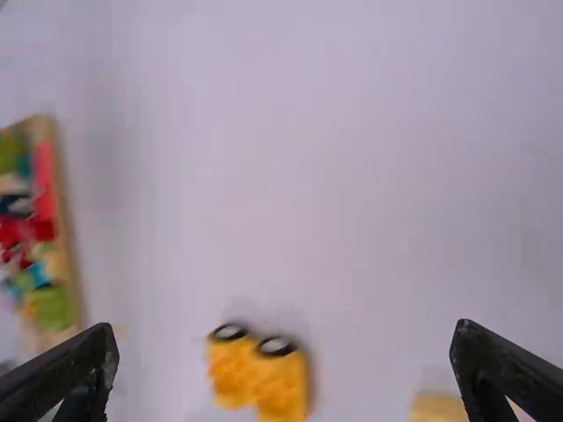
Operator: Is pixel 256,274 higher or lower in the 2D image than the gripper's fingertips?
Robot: Higher.
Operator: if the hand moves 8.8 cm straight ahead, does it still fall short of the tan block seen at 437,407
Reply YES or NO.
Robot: NO.
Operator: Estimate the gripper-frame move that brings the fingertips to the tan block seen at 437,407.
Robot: 8.6 cm to the right; 10.9 cm down; 5.6 cm forward.
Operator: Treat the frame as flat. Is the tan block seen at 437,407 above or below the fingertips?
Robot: Below.
